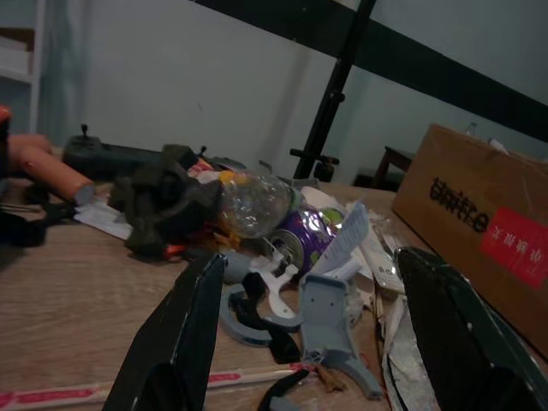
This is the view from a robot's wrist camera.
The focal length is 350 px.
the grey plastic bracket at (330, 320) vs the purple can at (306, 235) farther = The purple can.
